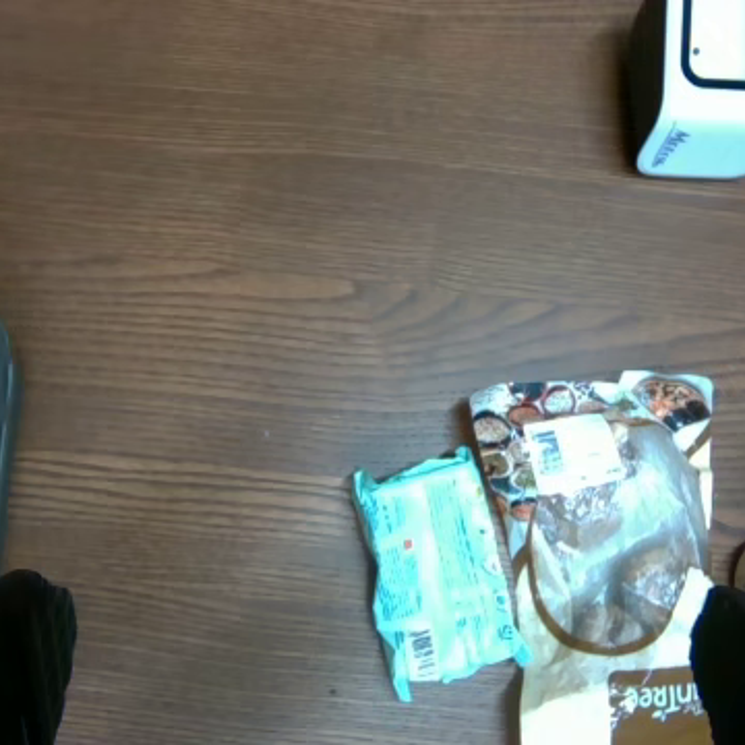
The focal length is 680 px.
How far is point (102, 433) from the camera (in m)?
0.39
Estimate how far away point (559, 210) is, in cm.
45.0
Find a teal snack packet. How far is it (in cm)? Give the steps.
Location: (443, 619)
Edges: (408, 471), (460, 678)
Apparent size = √((460 - 408)² + (678 - 471)²) = 213 px
Actual size ≈ 11.3 cm
Depth = focal length · actual size / apparent size = 680 · 11.3 / 213 = 36.1 cm
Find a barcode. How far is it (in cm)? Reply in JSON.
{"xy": [545, 437], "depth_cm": 37.5}
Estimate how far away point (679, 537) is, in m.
0.37
